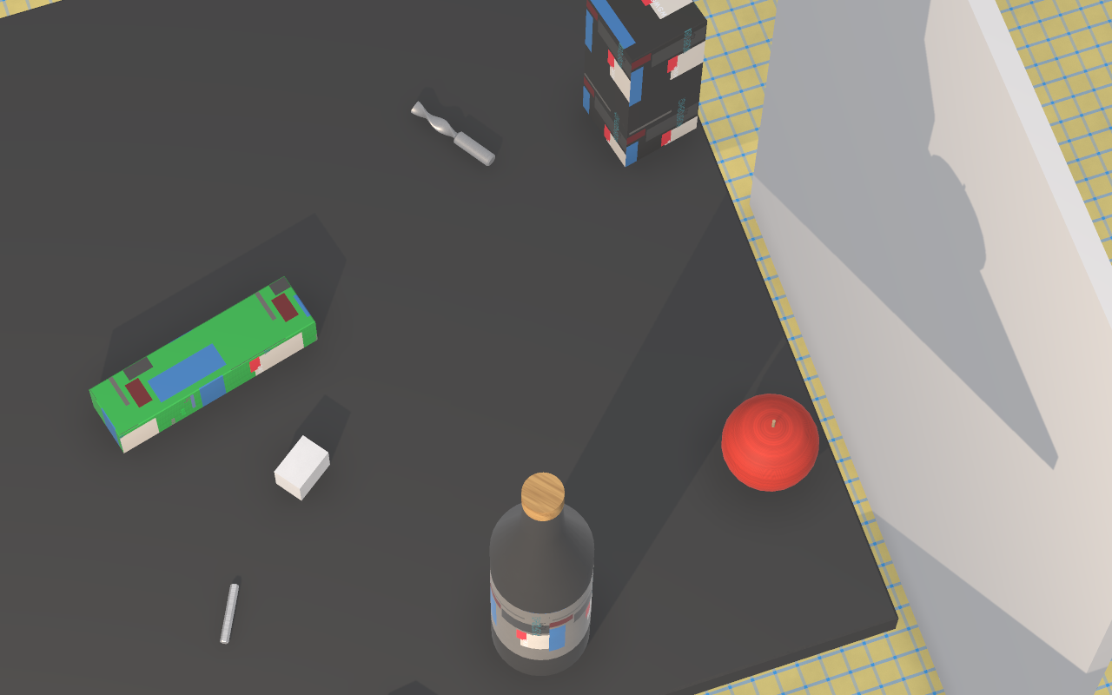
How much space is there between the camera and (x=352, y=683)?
9.119ft

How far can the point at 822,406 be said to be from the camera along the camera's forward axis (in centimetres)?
382.0

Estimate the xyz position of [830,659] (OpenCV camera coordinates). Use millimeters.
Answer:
(281, 320, 3712)

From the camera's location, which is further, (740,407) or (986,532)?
(986,532)

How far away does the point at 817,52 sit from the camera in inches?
133.36

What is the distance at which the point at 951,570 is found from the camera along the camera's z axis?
11.486ft

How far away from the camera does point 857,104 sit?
3.297 meters

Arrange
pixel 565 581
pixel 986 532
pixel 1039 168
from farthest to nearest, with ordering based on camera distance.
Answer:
pixel 986 532, pixel 1039 168, pixel 565 581

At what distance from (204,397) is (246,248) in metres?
0.140

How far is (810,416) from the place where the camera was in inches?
110.83

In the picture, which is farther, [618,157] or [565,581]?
[618,157]

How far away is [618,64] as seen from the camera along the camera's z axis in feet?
9.231

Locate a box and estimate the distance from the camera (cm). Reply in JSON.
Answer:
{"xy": [643, 72], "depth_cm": 280.7}

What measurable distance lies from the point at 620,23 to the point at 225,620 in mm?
551

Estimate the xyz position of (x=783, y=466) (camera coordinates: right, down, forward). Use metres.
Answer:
(0.175, 0.092, 2.790)

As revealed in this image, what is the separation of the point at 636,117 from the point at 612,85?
1.35 inches

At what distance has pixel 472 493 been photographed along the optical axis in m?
2.840

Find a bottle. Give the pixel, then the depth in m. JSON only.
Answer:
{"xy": [541, 580], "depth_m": 2.599}

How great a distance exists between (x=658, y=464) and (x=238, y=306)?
35.4cm
